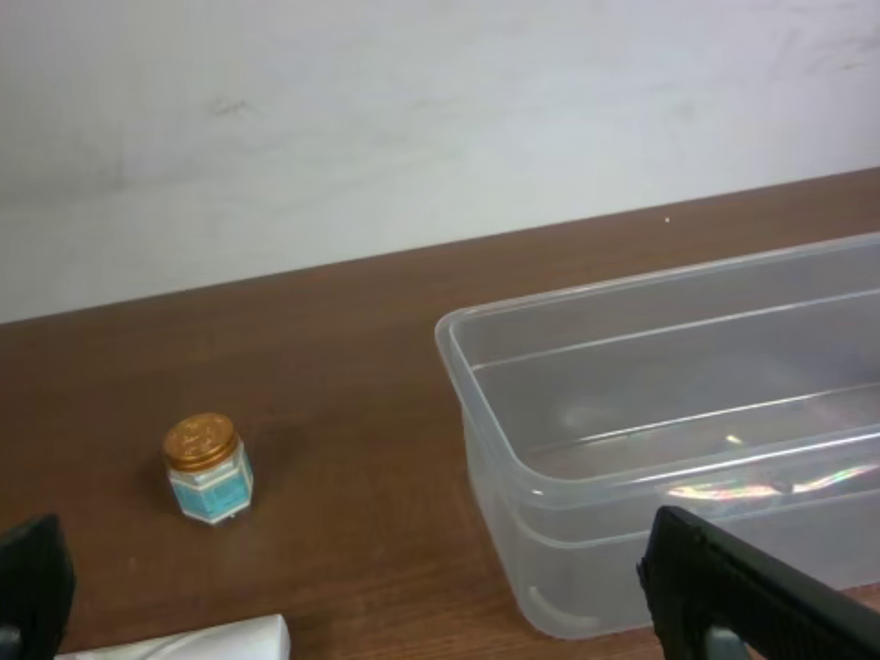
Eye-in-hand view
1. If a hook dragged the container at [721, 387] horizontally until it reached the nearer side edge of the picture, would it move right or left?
right
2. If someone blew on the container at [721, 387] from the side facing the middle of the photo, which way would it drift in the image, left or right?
right
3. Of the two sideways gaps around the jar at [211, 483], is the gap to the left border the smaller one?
yes
